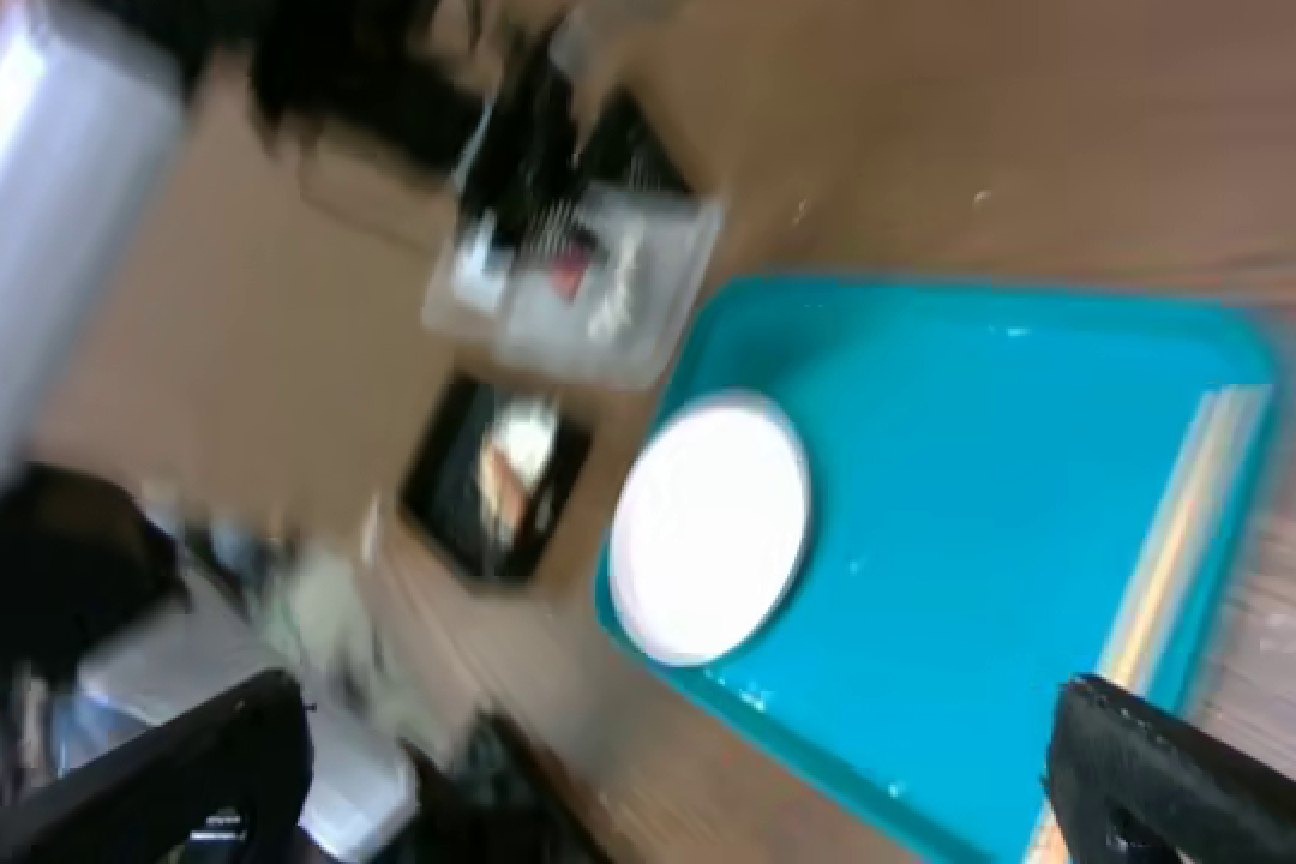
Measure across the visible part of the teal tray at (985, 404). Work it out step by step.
Physical size ≈ 32.5 cm
Edges: (768, 753), (1024, 288)
Size in pixels = √((1024 - 768)² + (753 - 288)²) = 531 px
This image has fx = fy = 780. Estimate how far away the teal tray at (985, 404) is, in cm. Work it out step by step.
Depth = focal length · physical size / size in pixels = 780 · 32.5 / 531 = 47.7 cm
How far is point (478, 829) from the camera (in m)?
0.532
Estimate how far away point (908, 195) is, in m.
0.568
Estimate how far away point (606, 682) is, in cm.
61.4
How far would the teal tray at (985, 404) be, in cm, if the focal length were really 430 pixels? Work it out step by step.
Depth = focal length · physical size / size in pixels = 430 · 32.5 / 531 = 26.3 cm
